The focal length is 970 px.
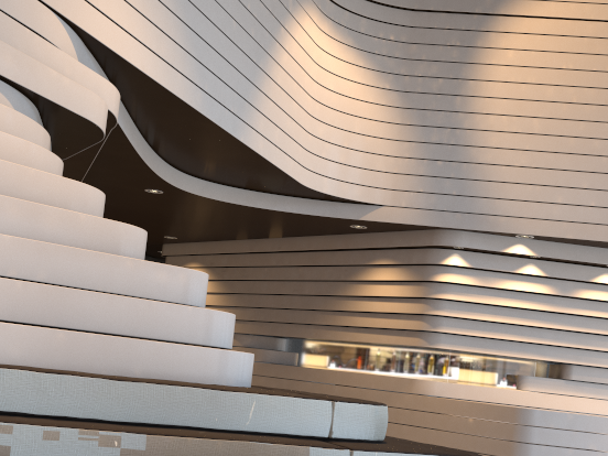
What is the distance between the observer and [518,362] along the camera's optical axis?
11474mm

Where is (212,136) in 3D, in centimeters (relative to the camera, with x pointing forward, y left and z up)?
(816, 77, 77)

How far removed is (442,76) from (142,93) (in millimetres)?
4529

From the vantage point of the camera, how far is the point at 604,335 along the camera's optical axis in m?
11.3

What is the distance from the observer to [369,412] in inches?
168

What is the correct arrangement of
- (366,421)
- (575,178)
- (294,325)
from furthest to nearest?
(294,325)
(575,178)
(366,421)

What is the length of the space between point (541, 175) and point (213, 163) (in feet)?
11.6

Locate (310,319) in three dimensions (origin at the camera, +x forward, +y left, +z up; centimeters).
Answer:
(1224, -7, -116)

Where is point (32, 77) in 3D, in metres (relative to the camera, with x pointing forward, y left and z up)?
(5.18, 1.45, 0.80)

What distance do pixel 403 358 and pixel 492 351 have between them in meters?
1.14

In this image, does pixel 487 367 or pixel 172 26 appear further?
pixel 487 367

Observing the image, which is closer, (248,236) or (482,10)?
(482,10)

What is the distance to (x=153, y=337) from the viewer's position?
4253 mm

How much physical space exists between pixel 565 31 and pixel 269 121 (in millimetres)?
3740

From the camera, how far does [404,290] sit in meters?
11.1

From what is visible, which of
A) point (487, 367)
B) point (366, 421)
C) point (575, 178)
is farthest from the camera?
point (487, 367)

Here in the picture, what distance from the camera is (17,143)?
4.60 metres

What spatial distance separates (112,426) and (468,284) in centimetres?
771

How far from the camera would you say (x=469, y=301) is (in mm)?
10825

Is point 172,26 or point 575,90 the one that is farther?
point 575,90

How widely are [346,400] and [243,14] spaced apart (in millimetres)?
4692

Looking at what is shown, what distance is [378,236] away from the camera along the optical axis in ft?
37.0

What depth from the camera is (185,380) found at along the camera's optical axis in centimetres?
418
